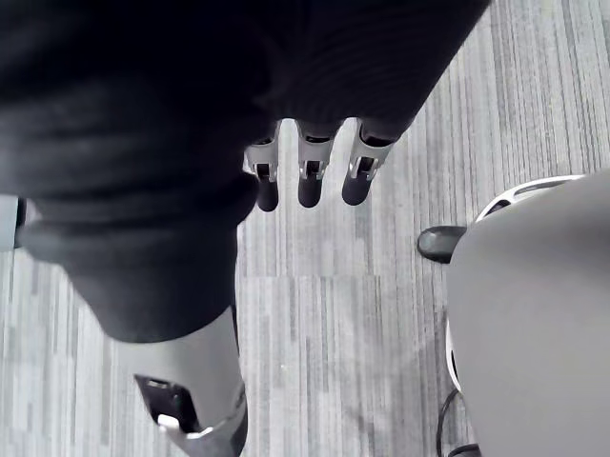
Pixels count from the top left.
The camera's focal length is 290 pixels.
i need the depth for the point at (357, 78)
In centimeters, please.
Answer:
7.4
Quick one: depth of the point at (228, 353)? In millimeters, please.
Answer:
72
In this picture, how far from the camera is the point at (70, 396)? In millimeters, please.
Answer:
797
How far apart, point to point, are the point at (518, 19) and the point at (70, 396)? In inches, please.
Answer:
53.8
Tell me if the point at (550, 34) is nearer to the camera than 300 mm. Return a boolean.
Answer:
false
